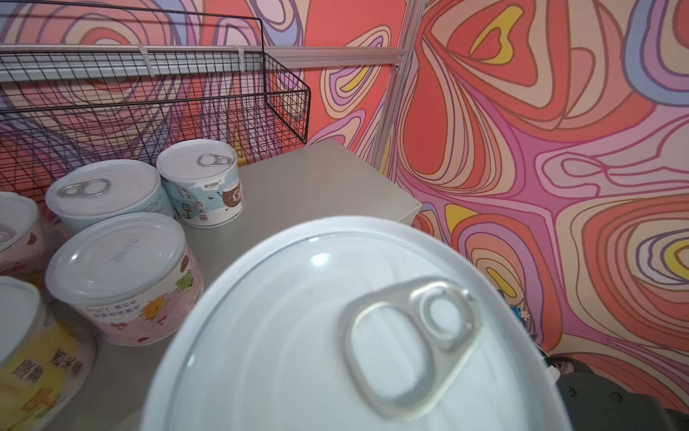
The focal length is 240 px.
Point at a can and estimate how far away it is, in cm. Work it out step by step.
Pixel: (197, 165)
Endpoints: (193, 140), (207, 227)
Apparent size = sqrt((207 - 193)^2 + (227 - 140)^2) = 88 px
Physical size: about 9.5 cm
Distance = focal length * physical size / apparent size = 240 * 9.5 / 88 = 25.9 cm
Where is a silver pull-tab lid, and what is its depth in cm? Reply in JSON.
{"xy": [75, 190], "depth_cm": 20.4}
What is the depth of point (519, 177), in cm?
55.9
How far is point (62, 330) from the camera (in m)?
0.15
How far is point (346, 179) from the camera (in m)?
0.38
